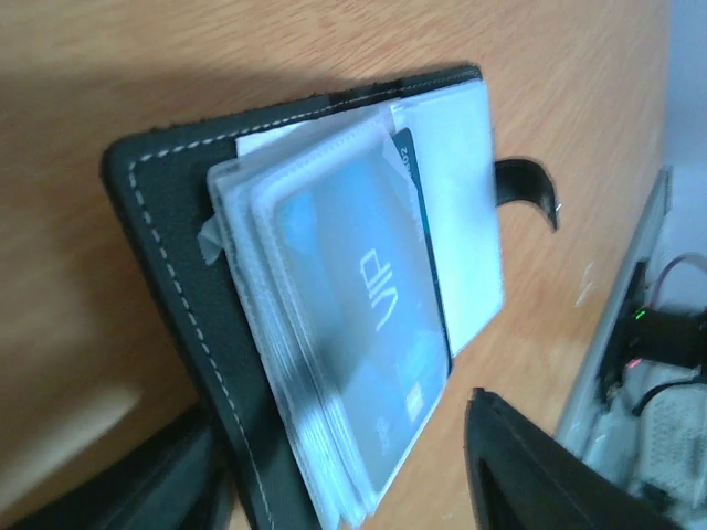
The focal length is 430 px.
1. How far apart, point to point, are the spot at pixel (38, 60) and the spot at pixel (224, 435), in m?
roughly 0.073 metres
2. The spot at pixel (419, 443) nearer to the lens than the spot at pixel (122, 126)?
no
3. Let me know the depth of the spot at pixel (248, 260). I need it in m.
roughly 0.080 metres
